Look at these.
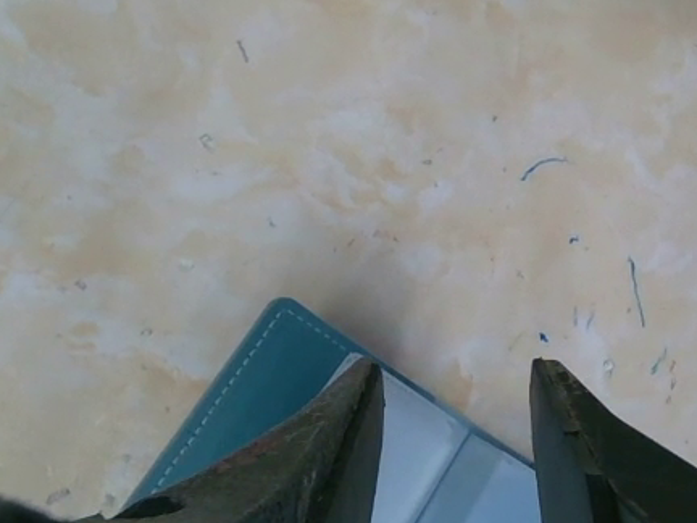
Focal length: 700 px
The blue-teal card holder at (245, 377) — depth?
0.19m
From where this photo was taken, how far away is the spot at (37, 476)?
0.21m
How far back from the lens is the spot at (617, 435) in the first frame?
0.09m
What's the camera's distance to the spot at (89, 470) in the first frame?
0.21m
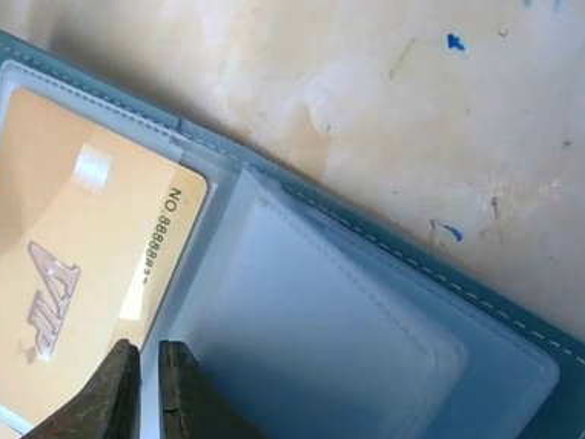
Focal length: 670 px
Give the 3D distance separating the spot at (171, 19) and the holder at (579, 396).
0.12m
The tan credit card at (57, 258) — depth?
0.16m
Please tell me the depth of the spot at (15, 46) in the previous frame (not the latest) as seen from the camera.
0.22m
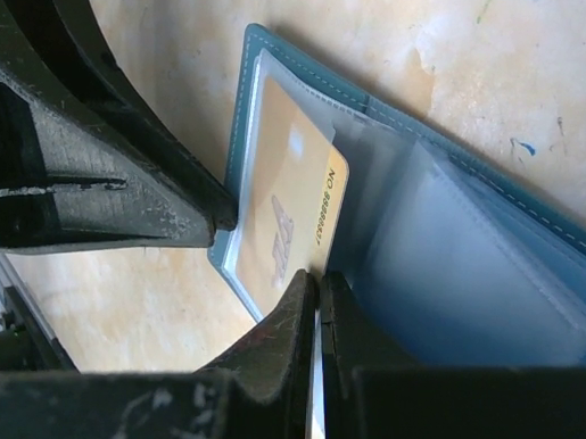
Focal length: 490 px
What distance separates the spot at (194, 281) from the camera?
0.24m
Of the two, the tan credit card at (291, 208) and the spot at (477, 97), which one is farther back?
The tan credit card at (291, 208)
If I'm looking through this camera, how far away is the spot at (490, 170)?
0.11m
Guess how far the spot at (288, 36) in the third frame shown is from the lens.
0.16m
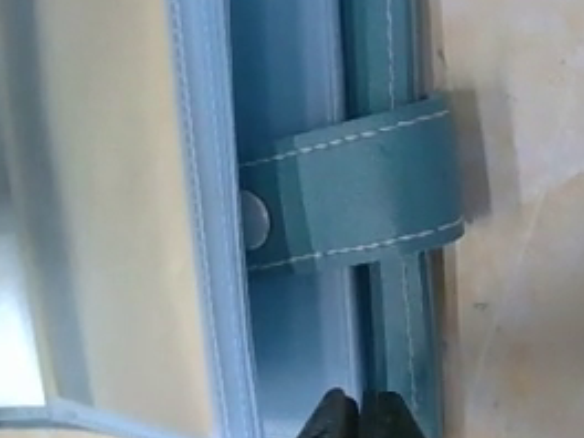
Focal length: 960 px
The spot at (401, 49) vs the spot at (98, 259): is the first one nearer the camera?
Yes
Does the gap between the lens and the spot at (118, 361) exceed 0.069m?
Yes
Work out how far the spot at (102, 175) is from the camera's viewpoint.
0.17m
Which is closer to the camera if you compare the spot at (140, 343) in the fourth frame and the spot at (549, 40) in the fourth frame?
The spot at (549, 40) in the fourth frame
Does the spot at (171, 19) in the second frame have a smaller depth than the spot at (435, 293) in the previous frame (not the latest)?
No
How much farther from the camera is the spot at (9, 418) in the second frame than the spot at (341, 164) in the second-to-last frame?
0.05m
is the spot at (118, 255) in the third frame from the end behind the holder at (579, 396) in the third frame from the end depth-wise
Yes
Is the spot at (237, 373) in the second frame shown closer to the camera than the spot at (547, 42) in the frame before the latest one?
No
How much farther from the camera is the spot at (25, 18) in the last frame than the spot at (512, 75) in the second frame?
0.05m
